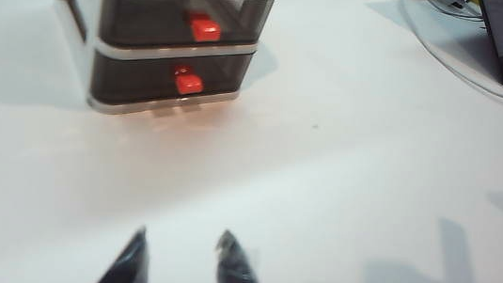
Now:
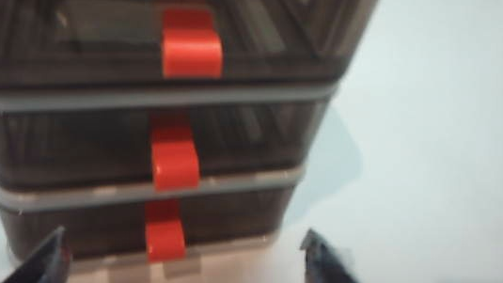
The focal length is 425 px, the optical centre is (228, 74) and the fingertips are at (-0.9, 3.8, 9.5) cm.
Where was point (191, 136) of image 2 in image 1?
[209, 18]
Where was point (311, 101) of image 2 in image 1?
[265, 0]
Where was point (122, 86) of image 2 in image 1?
out of view
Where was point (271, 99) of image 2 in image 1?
out of view
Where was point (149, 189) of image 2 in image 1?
[185, 50]
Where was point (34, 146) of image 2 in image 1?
[128, 21]
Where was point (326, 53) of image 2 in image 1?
out of view
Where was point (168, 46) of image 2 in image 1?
out of view
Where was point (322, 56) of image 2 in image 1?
out of view
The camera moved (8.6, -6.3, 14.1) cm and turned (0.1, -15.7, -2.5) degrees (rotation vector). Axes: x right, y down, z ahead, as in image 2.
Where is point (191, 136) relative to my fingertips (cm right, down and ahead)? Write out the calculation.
In image 1: (209, 18)
Lens distortion: small
Without the rotation = (209, 18) rotated by (-0.1, 15.7, 2.5) degrees = (330, 19)
Disparity in x = 330 - 191 = 139 px
Pixels from centre = 330 - 228 = 102 px
Depth = (focal length * move right - pixels from centre * move ahead) / disparity = (425 * 8.6 - 102 * 14.1) / 139 = (3655 - 1438.2) / 139 = 2216.8 / 139 = 15.9 cm
Right of the camera = (x - centre x) * depth / focal length = (191 - 228) * 15.9 / 425 = -1.4 cm
Down from the camera = (y - centre y) * depth / focal length = (136 - 74) * 15.9 / 425 = 2.3 cm
Offset = (right, down, depth) - fingertips = (-1.4, 2.3, 15.9) - (-0.9, 3.8, 9.5) = (-0.5, -1.5, 6.4) cm
Would the fingertips close on that exact spot? no
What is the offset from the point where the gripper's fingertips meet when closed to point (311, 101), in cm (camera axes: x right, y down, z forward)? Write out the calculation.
In image 1: (265, 0)
Lens distortion: small
Without the rotation = (265, 0) rotated by (-0.1, 15.7, 2.5) degrees = (392, 0)
Disparity in y = 0 - 101 = -101 px
Pixels from centre = 0 - 74 = -74 px
Depth = (focal length * move down - pixels from centre * move ahead) / disparity = (425 * (-6.3) - (-74) * 14.1) / (-101) = (-2677.5 - (-1043.4)) / (-101) = -1634.1 / (-101) = 16.2 cm
Right of the camera = (x - centre x) * depth / focal length = (311 - 228) * 16.2 / 425 = 3.2 cm
Down from the camera = (y - centre y) * depth / focal length = (101 - 74) * 16.2 / 425 = 1.0 cm
Offset = (right, down, depth) - fingertips = (3.2, 1.0, 16.2) - (-0.9, 3.8, 9.5) = (4.1, -2.8, 6.7) cm
Would the fingertips close on that exact spot? no
